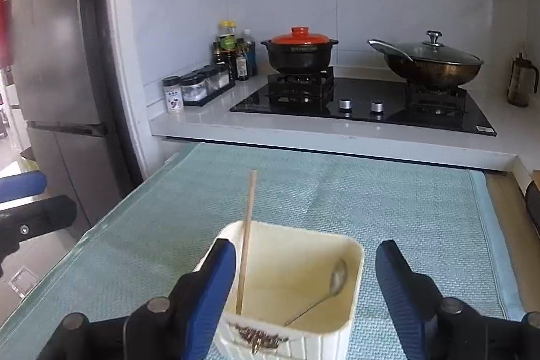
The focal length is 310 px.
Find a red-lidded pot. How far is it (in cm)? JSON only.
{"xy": [299, 51], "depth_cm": 89.1}
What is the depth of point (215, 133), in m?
0.814
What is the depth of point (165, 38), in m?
0.874
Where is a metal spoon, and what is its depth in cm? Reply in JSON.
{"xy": [338, 278], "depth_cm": 32.4}
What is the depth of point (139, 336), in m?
0.060
